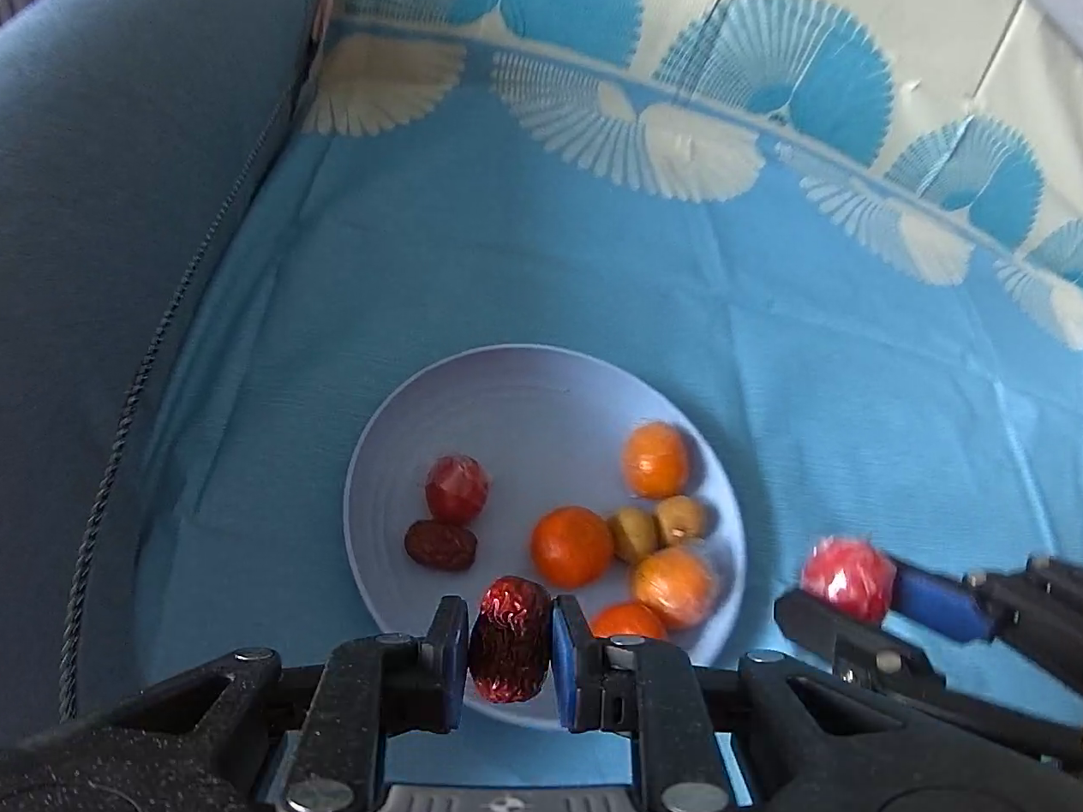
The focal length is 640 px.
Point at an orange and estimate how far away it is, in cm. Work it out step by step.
Location: (571, 546)
Edge pixels: (533, 562), (611, 531)
Size in pixels = √((611 - 533)² + (562 - 531)²) = 84 px
True size ≈ 3.8 cm
Distance = focal length × true size / size in pixels = 640 × 3.8 / 84 = 29.0 cm
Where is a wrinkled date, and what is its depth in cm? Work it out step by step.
Location: (510, 639)
Edge pixels: (508, 703), (511, 577)
Size in pixels = √((511 - 508)² + (703 - 577)²) = 126 px
True size ≈ 2.9 cm
Distance = focal length × true size / size in pixels = 640 × 2.9 / 126 = 14.7 cm
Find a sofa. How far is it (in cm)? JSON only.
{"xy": [43, 245], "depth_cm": 18.5}
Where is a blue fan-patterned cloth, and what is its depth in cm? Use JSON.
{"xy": [831, 331], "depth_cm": 44.3}
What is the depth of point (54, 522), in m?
0.189
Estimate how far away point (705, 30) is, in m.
0.472
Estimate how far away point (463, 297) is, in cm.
37.7
